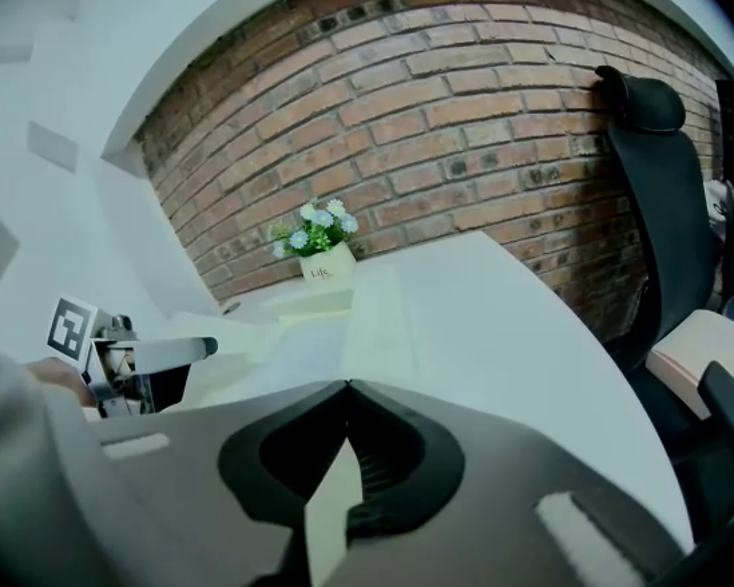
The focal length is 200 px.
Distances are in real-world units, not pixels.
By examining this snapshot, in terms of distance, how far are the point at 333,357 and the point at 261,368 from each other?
0.401ft

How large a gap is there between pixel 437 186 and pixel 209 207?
0.623 meters

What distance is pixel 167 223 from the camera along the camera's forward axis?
0.488 meters

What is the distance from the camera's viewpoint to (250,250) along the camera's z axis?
528 mm

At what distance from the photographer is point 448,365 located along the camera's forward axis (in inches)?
7.53

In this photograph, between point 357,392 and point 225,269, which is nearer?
point 357,392

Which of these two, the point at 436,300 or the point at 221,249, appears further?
the point at 221,249

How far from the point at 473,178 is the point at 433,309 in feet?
1.063

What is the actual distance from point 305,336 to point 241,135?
1.645 feet

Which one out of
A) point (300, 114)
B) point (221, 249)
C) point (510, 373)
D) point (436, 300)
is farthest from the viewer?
point (221, 249)

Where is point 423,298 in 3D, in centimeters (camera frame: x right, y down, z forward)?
(8.3, 0.8, 29.6)

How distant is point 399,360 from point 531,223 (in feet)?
1.660

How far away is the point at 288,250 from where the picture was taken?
1.276 feet

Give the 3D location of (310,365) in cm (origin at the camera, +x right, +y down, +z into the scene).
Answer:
(-7.4, 9.7, 25.6)

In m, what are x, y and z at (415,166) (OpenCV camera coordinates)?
(0.106, -0.268, 0.381)

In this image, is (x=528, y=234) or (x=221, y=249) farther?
(x=221, y=249)

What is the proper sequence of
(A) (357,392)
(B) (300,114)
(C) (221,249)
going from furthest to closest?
1. (C) (221,249)
2. (B) (300,114)
3. (A) (357,392)

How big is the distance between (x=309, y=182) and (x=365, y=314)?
373 millimetres

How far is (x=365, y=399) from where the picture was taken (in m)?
0.086

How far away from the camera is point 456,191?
398mm

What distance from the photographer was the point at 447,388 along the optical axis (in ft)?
0.562

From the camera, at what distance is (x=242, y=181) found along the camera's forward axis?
1.377ft

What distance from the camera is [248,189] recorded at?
1.414 feet
